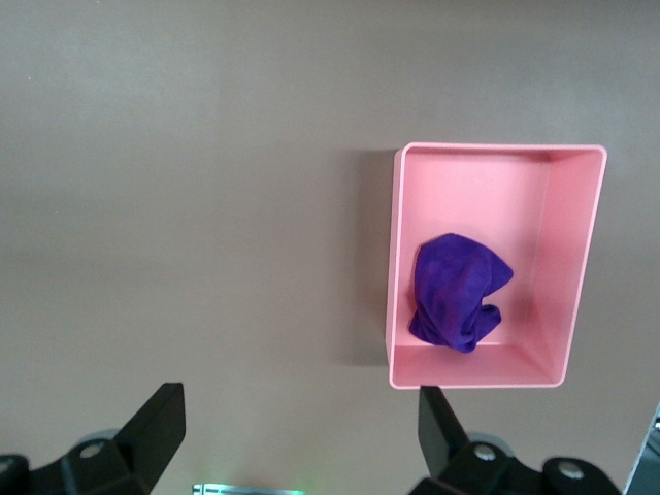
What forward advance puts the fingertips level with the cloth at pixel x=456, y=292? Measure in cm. 37.7 cm.
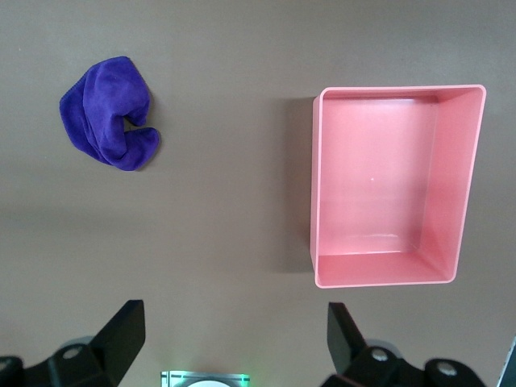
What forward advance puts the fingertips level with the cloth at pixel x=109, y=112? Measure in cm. 31.9 cm.
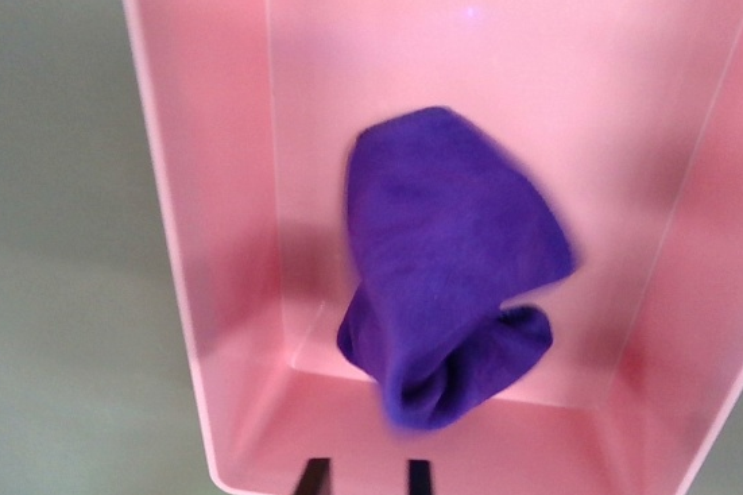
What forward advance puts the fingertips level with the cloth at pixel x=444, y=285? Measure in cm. 9.7 cm.
